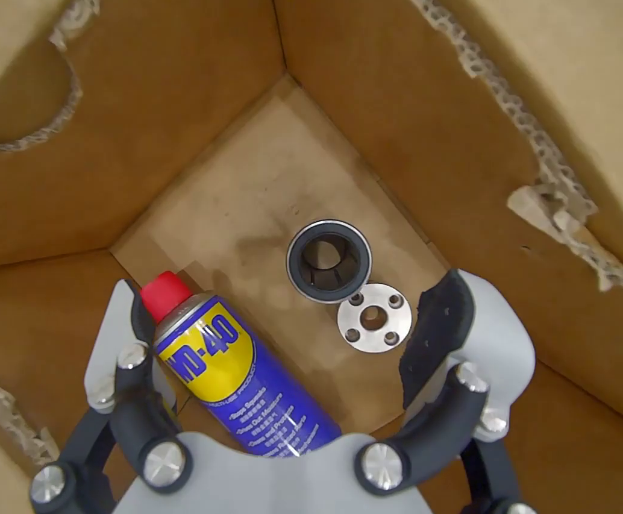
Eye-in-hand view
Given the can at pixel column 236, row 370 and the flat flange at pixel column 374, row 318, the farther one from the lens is the flat flange.
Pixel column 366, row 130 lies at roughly 18 cm from the camera.
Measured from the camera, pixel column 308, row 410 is 21 cm away.
